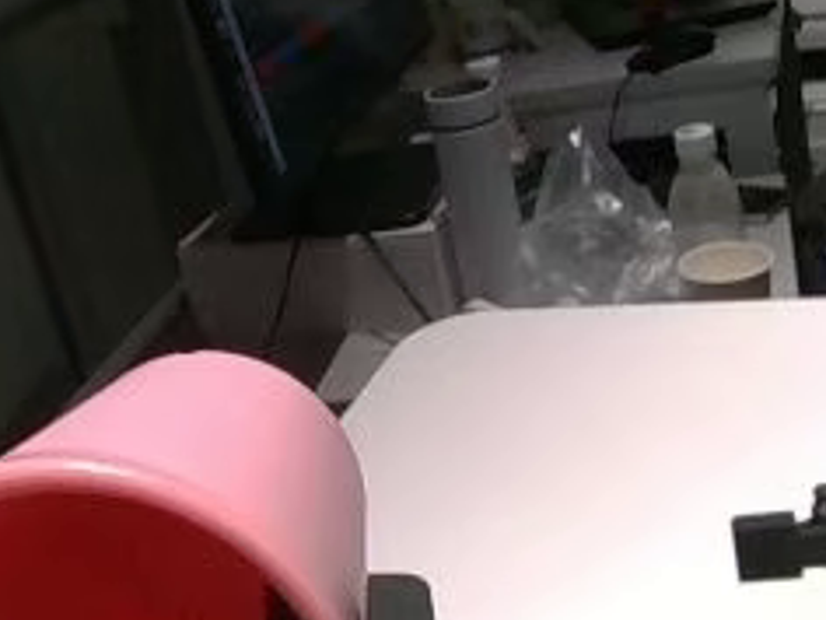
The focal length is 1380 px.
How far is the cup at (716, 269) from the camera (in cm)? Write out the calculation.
True size ≈ 7.3 cm
Endpoints: (677, 269), (771, 269)
Size in pixels = 771 − 677 = 94 px
Depth = focal length × true size / size in pixels = 1380 × 7.3 / 94 = 107.2 cm
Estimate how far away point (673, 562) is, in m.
0.595
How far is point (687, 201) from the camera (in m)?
1.151
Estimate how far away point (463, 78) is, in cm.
127.4
